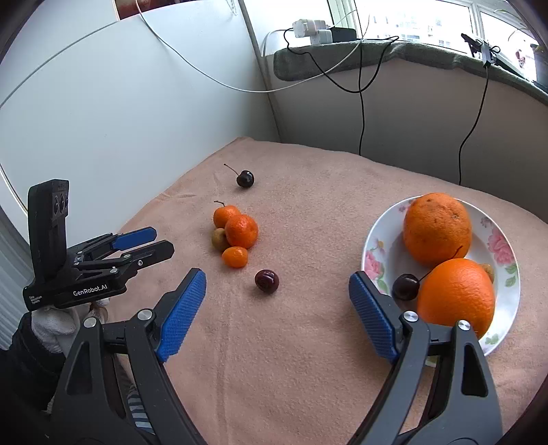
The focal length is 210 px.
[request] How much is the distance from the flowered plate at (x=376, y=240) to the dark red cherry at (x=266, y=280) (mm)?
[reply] Best guess: 110 millimetres.
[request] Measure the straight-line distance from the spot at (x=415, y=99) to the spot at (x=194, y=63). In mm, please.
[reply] Approximately 448 millimetres.
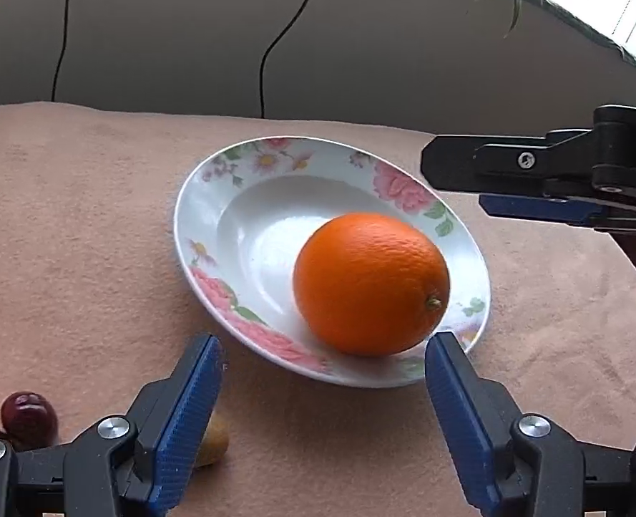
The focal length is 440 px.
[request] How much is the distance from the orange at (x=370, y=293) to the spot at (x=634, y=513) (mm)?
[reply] Best guess: 128 millimetres.
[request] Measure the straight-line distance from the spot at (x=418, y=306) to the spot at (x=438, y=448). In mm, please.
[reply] Approximately 75 millimetres.
